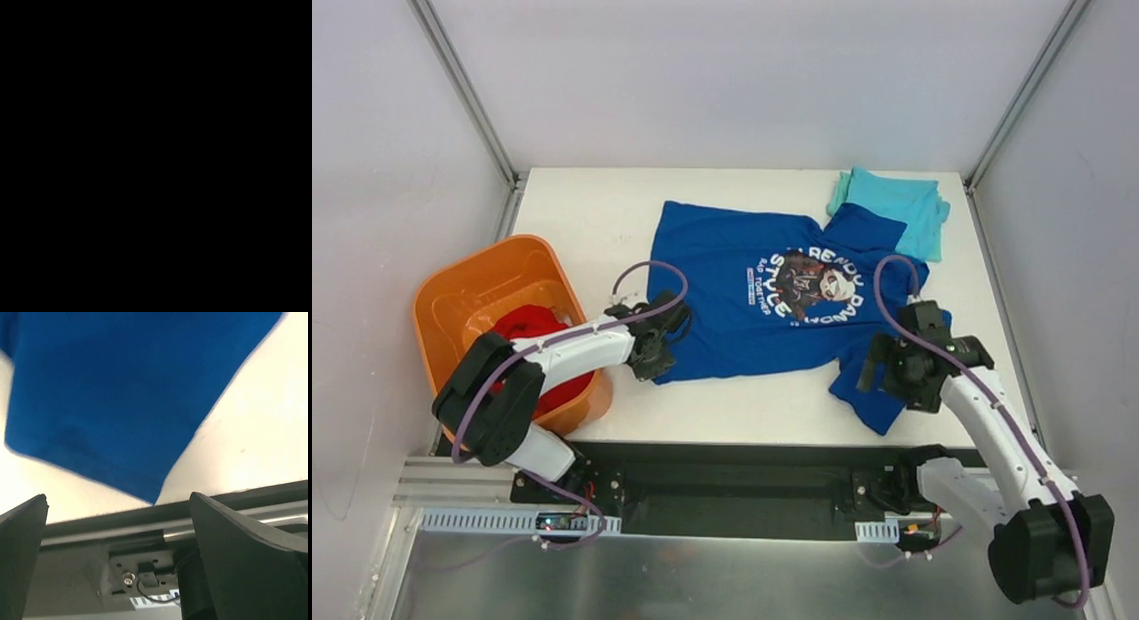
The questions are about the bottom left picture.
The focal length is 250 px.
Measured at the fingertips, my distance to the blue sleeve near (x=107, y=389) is 7.9 centimetres.
